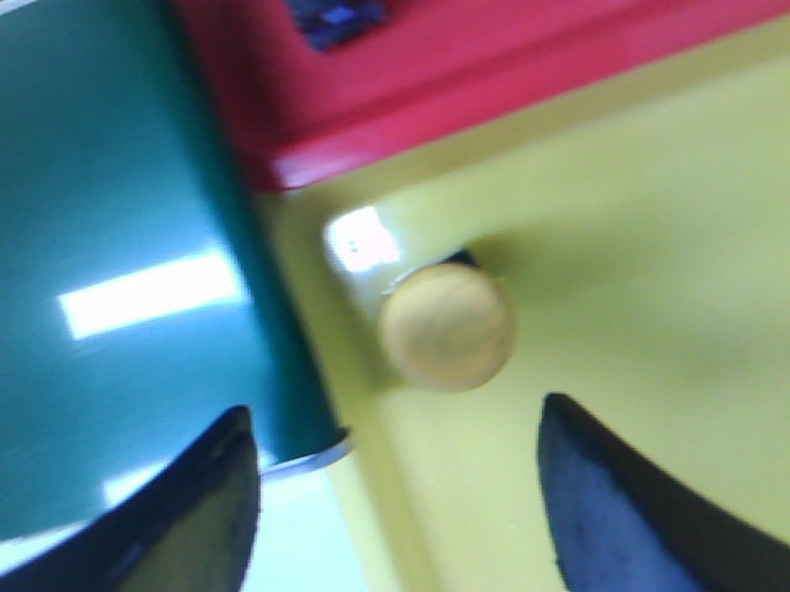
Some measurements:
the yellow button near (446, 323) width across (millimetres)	38
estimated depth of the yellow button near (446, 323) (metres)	0.169
